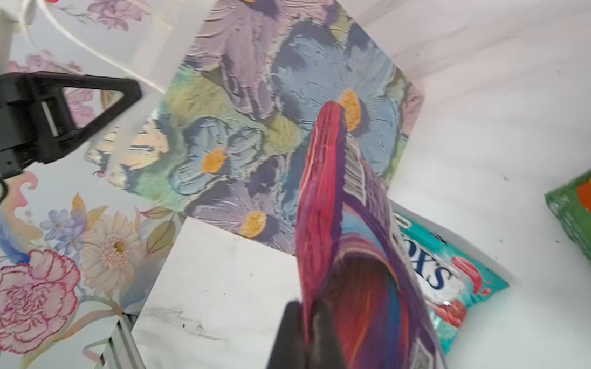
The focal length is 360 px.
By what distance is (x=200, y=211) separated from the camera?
0.936ft

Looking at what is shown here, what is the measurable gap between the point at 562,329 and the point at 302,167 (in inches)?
8.64

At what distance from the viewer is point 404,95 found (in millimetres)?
386

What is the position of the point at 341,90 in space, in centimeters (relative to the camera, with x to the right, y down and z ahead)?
(4.1, -8.2, 31.9)

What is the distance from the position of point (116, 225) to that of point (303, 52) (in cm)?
54.5

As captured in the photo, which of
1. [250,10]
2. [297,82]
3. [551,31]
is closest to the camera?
[250,10]

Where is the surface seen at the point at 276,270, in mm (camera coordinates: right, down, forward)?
(-24, 98, 493)

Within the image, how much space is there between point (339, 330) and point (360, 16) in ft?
1.745

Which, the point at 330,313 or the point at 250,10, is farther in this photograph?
the point at 250,10

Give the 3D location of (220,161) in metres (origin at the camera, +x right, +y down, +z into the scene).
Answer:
(-0.055, -0.018, 0.270)

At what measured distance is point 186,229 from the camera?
678mm

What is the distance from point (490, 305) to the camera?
1.029ft

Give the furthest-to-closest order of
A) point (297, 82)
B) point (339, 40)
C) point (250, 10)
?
point (339, 40)
point (297, 82)
point (250, 10)

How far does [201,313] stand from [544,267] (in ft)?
1.460

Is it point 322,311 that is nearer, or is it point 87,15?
point 322,311

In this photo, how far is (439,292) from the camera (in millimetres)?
306

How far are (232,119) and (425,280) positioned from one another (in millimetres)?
202

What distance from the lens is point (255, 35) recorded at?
24.7cm

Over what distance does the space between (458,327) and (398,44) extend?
1.064ft

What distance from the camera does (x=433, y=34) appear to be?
1.408 feet

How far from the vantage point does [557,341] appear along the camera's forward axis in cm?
27.8

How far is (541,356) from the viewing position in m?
0.282

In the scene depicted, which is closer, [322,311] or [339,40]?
[322,311]
